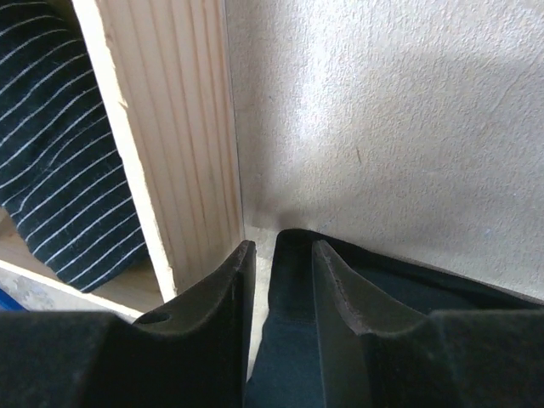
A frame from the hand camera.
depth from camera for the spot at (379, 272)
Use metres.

0.143

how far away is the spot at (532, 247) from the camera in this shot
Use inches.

4.5

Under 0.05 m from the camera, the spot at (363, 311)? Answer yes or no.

no

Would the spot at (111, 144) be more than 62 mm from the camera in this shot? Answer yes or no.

yes

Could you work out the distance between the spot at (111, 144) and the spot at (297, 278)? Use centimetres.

8.9

